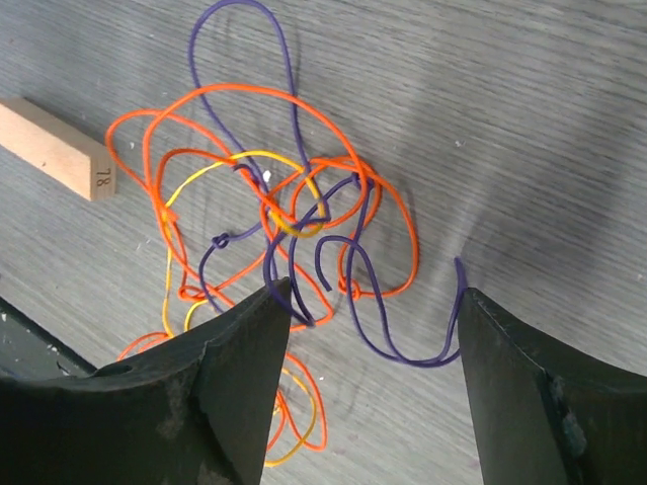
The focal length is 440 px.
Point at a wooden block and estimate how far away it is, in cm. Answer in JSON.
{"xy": [30, 133], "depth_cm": 21.8}
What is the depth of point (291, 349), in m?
0.21
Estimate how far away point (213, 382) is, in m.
0.08
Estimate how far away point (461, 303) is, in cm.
13.6
